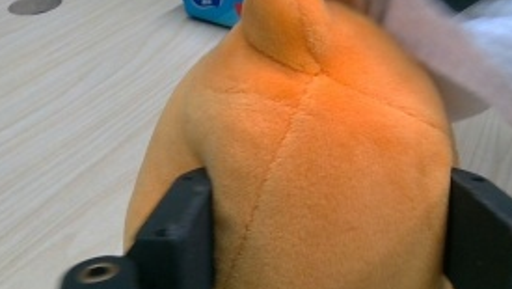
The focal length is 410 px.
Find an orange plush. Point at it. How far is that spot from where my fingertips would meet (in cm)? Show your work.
Where the fingertips would meet: pixel (326, 195), depth ≈ 11.4 cm
Orange plush: pixel (308, 196), depth ≈ 8.3 cm
Forward = object depth - fingertip depth = 8.3 - 11.4 = -3.1 cm
Right of the fingertips ≈ -0.6 cm
Down from the fingertips ≈ -0.2 cm
Total distance = √(forward² + right² + down²) = √((-3.1)² + (-0.6)² + (-0.2)²) = 3.2 cm
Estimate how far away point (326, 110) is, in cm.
8.4
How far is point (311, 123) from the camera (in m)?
0.084
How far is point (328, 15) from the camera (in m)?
0.086
